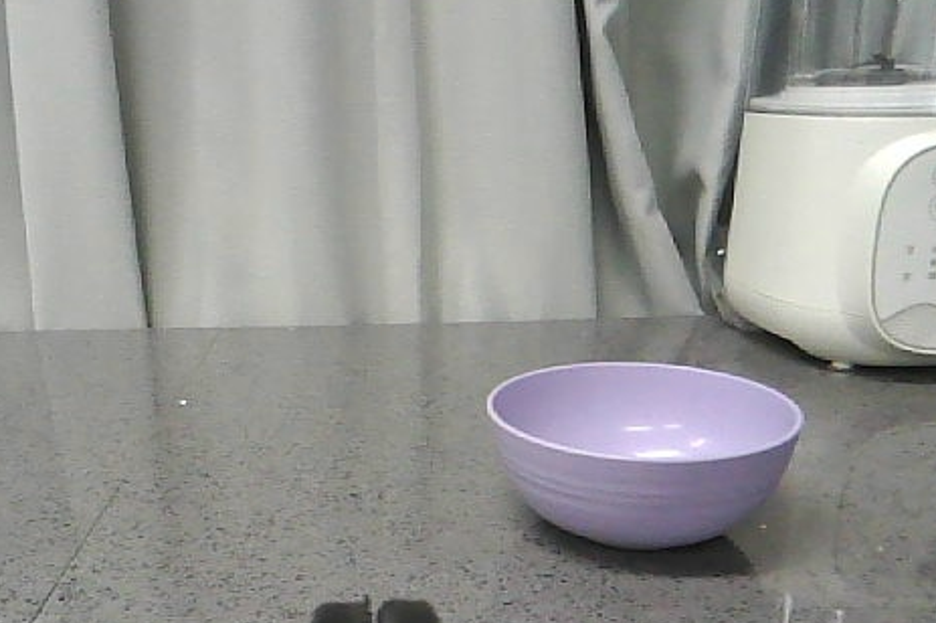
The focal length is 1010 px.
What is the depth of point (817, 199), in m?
0.656
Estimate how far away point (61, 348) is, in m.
0.803
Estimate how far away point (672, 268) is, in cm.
84.7
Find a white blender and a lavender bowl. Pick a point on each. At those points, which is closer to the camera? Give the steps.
White blender: pixel (878, 189), depth ≈ 61.8 cm
Lavender bowl: pixel (617, 488), depth ≈ 39.9 cm
Compare the depths: 39.9 < 61.8
Answer: lavender bowl
